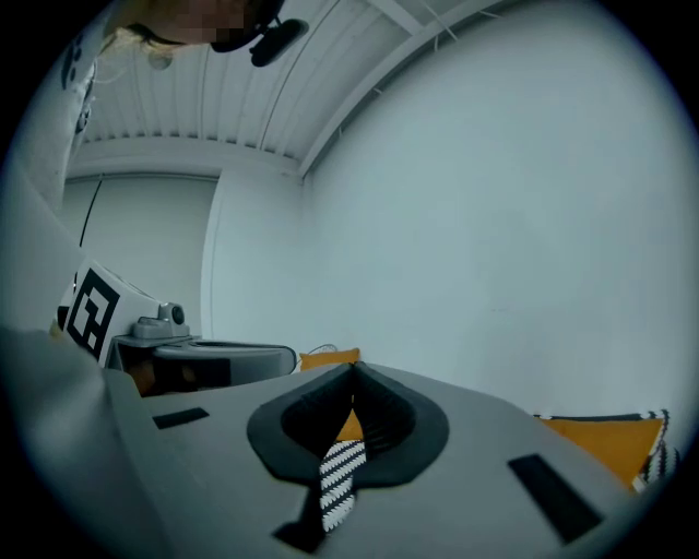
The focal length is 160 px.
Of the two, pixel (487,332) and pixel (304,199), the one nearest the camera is pixel (487,332).
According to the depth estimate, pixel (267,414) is 5cm from the camera.
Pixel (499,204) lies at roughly 52cm from the camera.
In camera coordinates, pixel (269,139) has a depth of 160cm.
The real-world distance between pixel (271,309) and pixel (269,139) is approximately 213cm.
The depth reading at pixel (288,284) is 187cm.
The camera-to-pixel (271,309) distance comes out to 172cm.
